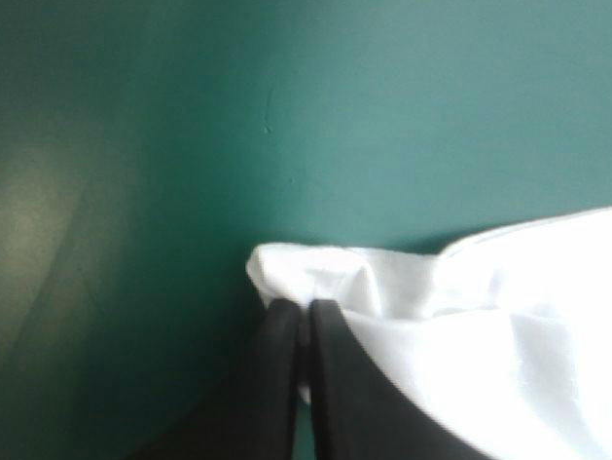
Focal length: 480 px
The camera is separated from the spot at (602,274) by 14.4cm.
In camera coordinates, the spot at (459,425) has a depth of 13.9cm.
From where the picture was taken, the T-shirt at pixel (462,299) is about 13.9cm away.
